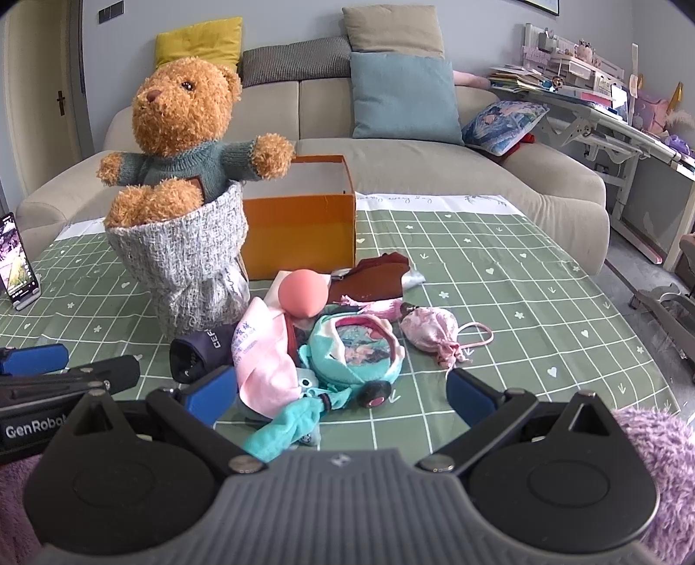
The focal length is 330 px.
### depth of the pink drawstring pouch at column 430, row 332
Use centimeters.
It's 31.8 cm away.

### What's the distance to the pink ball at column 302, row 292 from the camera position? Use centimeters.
That's 32.6 cm.

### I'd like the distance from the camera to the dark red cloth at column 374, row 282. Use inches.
Maybe 15.0 in.

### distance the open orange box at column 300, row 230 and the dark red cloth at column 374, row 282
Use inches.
I get 4.3 in.

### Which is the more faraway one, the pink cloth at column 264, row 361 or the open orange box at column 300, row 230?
That's the open orange box.

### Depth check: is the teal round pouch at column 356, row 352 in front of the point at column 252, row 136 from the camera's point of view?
yep

